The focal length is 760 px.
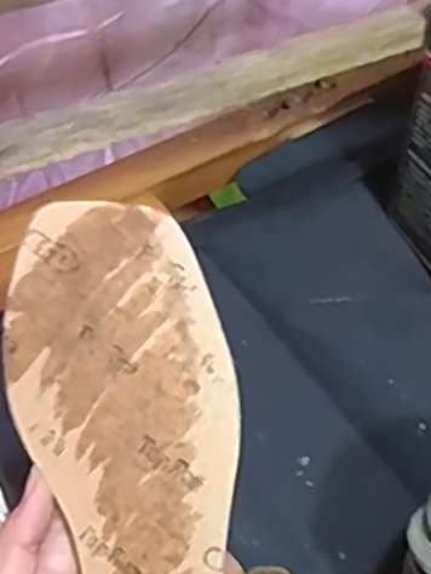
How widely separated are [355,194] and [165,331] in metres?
0.400

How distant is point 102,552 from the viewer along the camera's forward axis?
0.283 m

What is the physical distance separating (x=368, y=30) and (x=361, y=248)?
188 millimetres

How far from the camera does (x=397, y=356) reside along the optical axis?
0.587 m

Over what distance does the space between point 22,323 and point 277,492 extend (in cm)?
25.0

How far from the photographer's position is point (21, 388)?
0.958 ft

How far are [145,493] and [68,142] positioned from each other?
23.6 centimetres

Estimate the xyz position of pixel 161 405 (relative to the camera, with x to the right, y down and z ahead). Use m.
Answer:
(-0.020, 0.044, 0.283)

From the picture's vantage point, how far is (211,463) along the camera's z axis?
0.281 metres

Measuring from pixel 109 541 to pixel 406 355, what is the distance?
35.9 cm

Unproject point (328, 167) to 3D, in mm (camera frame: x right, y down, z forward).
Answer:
(98, -103, 667)

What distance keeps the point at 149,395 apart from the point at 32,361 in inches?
1.91

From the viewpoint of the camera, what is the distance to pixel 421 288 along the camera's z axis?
603 mm

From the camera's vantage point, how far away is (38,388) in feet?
0.955

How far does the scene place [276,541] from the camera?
0.469 meters

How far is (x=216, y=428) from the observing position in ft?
0.927

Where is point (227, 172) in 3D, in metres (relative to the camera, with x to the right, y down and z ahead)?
(0.010, -0.104, 0.698)

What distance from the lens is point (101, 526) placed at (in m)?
0.283
